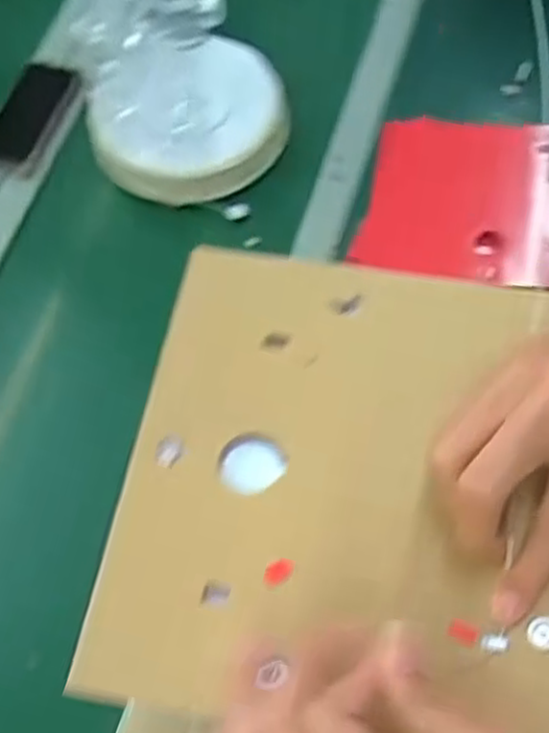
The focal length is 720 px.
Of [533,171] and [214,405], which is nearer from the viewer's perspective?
[214,405]

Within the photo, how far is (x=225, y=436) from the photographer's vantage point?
1.104 feet

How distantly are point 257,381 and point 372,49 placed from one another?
35.37 inches

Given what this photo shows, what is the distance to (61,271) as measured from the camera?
91.8 cm

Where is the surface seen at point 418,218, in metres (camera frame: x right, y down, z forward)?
(0.169, -0.160, 0.858)

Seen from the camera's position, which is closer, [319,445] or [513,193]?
[319,445]

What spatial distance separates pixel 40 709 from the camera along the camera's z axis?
877mm

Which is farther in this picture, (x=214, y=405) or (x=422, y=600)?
(x=214, y=405)

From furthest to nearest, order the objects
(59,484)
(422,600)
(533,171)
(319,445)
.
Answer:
1. (59,484)
2. (533,171)
3. (319,445)
4. (422,600)

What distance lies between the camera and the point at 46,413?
0.95m

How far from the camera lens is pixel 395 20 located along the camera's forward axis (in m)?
1.08

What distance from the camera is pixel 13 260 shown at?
2.930ft

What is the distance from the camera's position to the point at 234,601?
0.952 feet

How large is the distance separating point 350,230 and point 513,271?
8.10 inches

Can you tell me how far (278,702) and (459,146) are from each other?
2.436 feet

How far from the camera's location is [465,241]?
84.2 cm

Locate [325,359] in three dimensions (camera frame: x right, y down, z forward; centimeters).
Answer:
(2.5, -0.1, 34.4)

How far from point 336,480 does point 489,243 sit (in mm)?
513

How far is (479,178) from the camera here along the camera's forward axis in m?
0.84

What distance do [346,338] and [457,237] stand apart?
545 mm

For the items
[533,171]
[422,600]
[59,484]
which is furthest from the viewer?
[59,484]

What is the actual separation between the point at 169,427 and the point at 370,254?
56.6 cm

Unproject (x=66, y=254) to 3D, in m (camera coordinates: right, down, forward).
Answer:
(-0.239, -0.120, 0.919)
